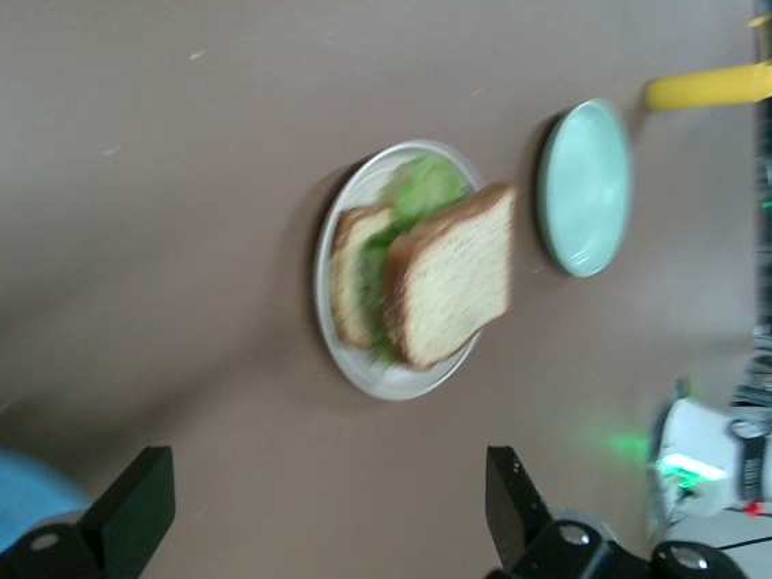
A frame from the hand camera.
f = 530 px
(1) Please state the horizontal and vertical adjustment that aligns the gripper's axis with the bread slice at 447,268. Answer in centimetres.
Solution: The alignment correction needed for the bread slice at 447,268 in the gripper's own frame is 6.6 centimetres to the right and 3.7 centimetres up.
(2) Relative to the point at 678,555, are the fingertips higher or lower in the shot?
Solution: The fingertips are higher in the shot.
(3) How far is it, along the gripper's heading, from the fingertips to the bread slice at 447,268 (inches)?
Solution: It's 8.0 inches.
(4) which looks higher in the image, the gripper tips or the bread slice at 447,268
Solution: In the image, the bread slice at 447,268 appears higher than the gripper tips.
